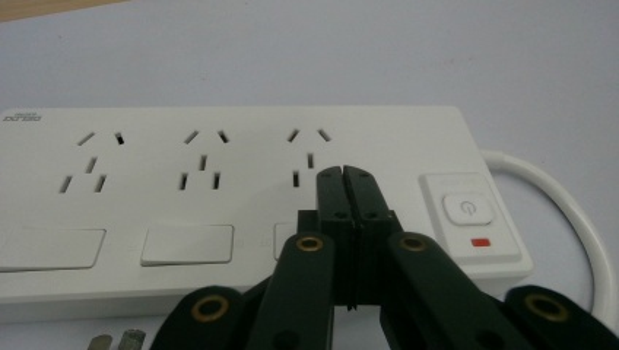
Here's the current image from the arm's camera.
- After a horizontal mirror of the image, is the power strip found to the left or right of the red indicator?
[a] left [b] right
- [b] right
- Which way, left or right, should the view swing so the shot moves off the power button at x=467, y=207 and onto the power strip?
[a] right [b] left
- [b] left
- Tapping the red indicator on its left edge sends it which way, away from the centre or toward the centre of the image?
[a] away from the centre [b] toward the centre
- [a] away from the centre
